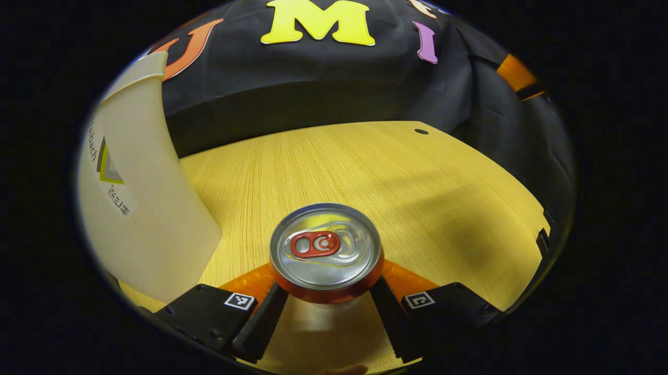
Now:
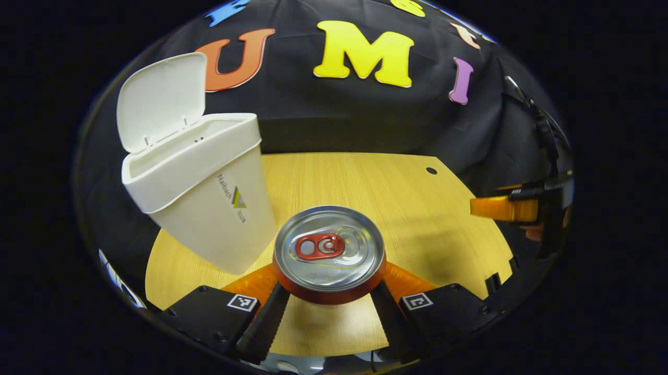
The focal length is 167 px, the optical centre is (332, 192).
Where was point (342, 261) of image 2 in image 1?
moved
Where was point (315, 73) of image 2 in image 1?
[263, 41]
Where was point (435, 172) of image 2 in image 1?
[425, 132]
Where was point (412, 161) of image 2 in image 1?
[395, 125]
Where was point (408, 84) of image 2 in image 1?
[371, 42]
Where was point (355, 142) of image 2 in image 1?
[323, 111]
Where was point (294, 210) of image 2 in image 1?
[249, 200]
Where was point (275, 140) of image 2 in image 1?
[224, 123]
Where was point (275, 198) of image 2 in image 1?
[225, 189]
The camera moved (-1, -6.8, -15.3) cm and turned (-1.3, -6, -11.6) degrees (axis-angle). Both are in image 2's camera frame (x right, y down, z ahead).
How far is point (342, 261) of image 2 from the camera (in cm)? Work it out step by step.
Match in image 1: it moved, so can't triangulate
Estimated depth ≈ 9.1 cm
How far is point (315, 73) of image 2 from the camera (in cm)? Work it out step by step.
Match in image 1: (263, 41)
Lens distortion: too large to triangulate
Estimated depth ≈ 36.5 cm
